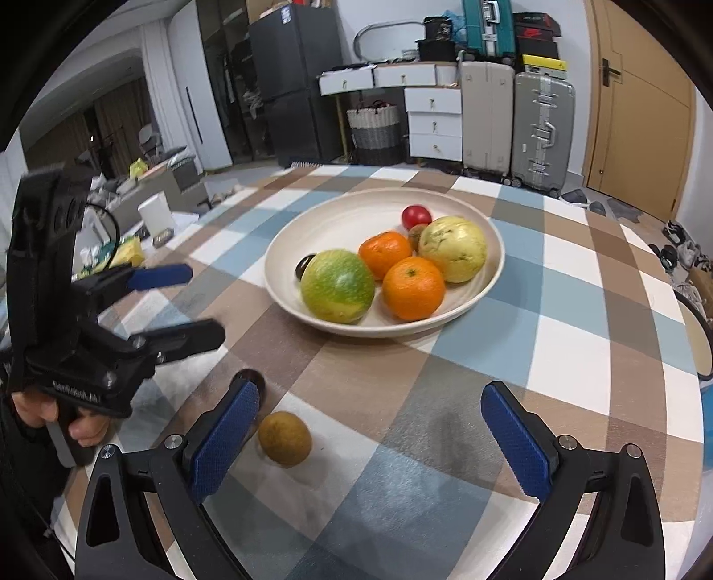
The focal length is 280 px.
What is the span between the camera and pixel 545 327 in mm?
166

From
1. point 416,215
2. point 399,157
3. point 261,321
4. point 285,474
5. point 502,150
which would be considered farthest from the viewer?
point 399,157

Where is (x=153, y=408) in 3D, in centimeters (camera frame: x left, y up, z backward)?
(16.8, -7.8, -15.2)

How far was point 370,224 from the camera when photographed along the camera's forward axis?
27.4 centimetres

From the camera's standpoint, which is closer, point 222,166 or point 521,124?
point 521,124

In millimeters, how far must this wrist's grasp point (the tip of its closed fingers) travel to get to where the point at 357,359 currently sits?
42

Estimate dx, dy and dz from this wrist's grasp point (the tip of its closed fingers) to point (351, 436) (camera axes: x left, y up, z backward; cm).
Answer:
(1.1, -3.2, -0.6)

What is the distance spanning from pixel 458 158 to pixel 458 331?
1642 mm

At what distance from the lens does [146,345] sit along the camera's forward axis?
0.309 ft

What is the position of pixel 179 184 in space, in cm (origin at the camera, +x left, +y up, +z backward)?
(118.0, 76.8, -126.2)

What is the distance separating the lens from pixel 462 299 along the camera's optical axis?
0.608 feet

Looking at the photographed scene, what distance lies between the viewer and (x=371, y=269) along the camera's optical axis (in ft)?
0.639

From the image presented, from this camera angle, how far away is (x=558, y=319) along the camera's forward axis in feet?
0.552

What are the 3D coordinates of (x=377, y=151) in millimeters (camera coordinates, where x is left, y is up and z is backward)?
(-50, 1052, -1621)

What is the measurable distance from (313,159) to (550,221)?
2069 millimetres

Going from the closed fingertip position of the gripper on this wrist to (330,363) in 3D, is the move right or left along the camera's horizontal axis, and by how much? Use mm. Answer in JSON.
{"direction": "left", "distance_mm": 26}

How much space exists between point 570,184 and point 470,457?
2054 millimetres

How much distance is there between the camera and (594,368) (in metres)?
0.135

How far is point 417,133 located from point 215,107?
2155 millimetres

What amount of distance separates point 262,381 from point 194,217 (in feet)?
2.399

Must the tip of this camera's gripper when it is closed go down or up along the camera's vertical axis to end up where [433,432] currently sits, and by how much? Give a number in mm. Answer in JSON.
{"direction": "down", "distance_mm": 29}

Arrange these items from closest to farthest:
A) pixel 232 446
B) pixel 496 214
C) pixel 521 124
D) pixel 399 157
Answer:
1. pixel 232 446
2. pixel 496 214
3. pixel 521 124
4. pixel 399 157

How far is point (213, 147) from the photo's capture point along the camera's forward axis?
2.330m

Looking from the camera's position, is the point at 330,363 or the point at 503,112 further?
the point at 503,112

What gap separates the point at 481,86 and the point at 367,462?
65.89 inches

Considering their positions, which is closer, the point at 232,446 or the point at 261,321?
the point at 232,446

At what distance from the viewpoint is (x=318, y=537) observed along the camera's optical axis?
0.097 metres
